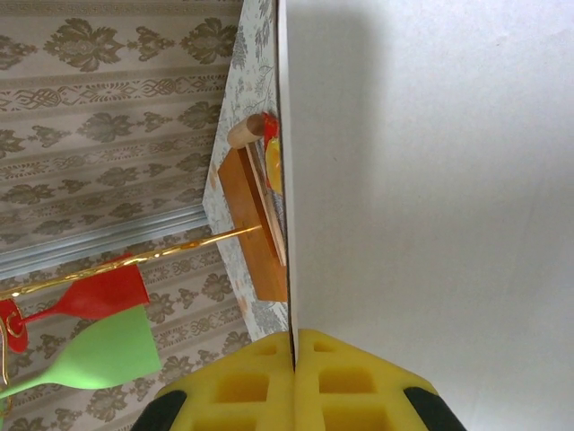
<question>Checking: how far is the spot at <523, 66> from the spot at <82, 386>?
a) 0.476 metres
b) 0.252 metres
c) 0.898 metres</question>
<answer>a</answer>
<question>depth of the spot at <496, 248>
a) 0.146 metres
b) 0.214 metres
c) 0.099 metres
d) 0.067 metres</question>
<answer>a</answer>
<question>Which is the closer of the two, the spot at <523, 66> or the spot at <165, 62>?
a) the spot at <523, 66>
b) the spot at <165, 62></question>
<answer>a</answer>
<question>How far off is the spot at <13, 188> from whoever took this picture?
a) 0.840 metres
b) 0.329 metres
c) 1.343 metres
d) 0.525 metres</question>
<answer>d</answer>
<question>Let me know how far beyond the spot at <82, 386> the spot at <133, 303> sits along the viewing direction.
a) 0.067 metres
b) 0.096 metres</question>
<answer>b</answer>
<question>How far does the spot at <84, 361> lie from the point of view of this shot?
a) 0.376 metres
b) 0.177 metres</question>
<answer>a</answer>
